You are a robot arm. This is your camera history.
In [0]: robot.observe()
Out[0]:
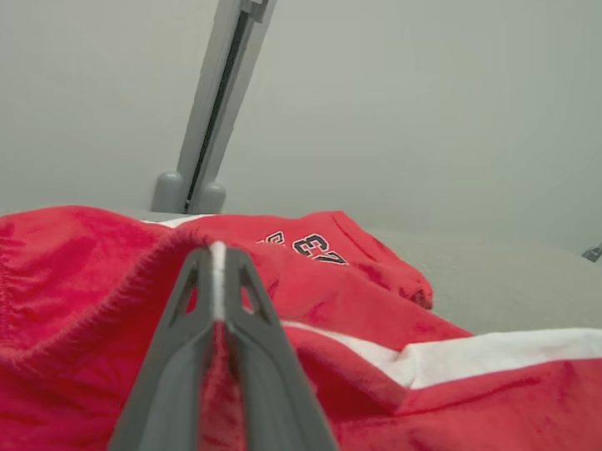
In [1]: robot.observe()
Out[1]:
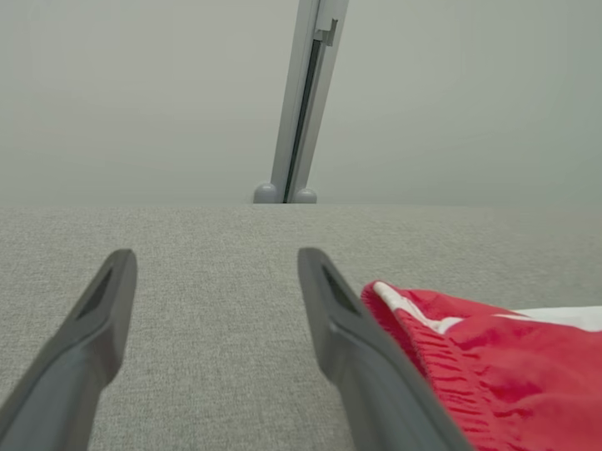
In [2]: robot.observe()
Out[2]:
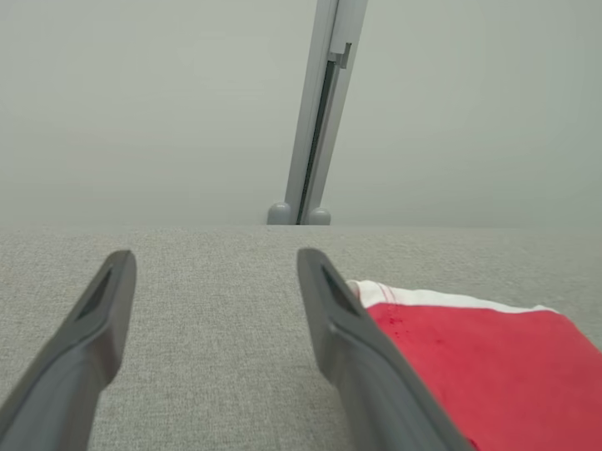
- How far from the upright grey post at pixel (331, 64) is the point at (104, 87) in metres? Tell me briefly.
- approx 0.337 metres
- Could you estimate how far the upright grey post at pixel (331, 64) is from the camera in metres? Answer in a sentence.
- I'd say 0.630 metres.
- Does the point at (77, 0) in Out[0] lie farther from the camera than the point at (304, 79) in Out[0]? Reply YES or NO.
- NO
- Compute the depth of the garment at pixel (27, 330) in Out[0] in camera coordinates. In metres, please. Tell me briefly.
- 0.144 metres.
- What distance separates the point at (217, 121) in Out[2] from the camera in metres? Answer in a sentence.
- It's about 0.617 metres away.
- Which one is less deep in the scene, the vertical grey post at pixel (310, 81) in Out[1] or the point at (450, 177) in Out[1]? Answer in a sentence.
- That would be the vertical grey post at pixel (310, 81) in Out[1].
